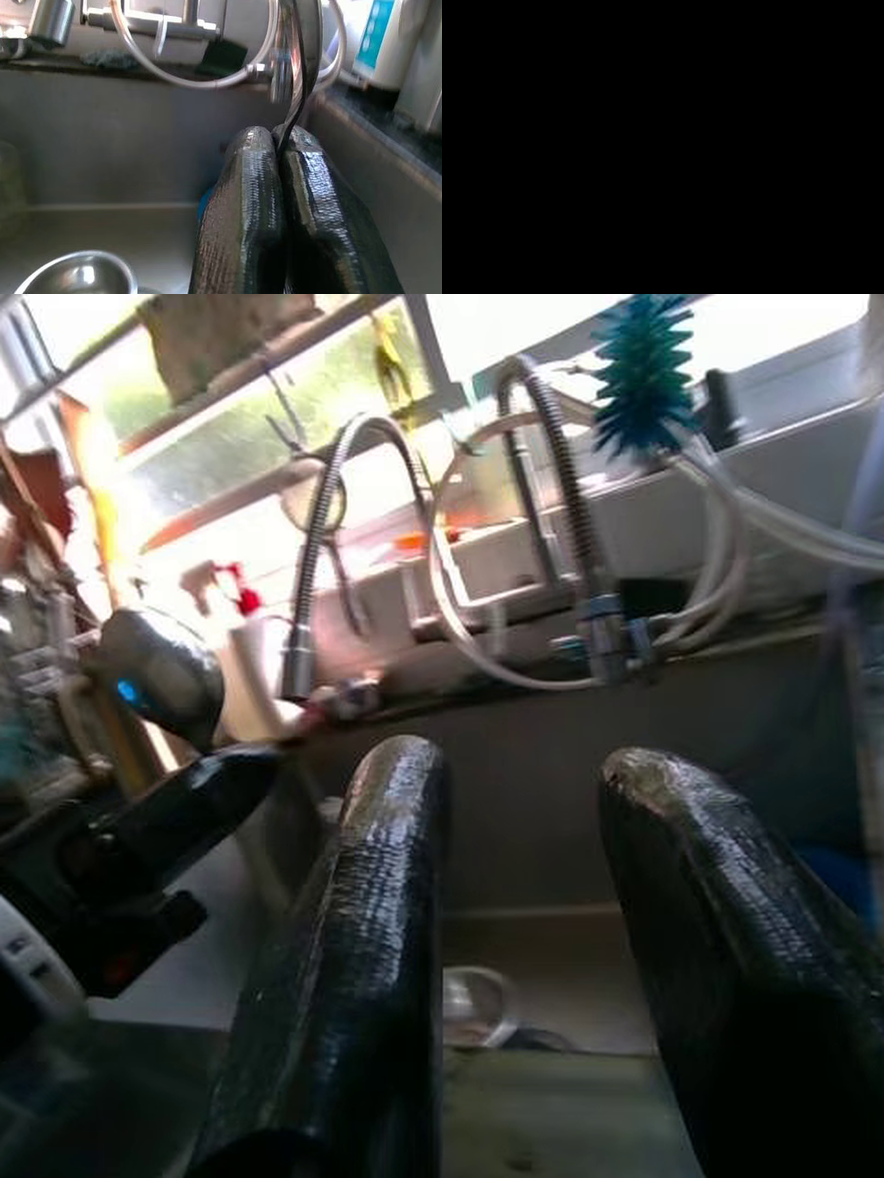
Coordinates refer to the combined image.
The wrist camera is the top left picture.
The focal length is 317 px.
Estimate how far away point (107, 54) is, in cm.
44.7
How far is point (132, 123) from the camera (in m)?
0.47
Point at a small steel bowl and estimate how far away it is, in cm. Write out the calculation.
Position in the image: (70, 284)
Endpoints: (26, 279), (135, 279)
Span in pixels = 135 - 26 = 109 px
Physical span ≈ 11.8 cm
Distance from the camera = focal length · physical span / span in pixels = 317 · 11.8 / 109 = 34.3 cm
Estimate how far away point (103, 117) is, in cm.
46.0
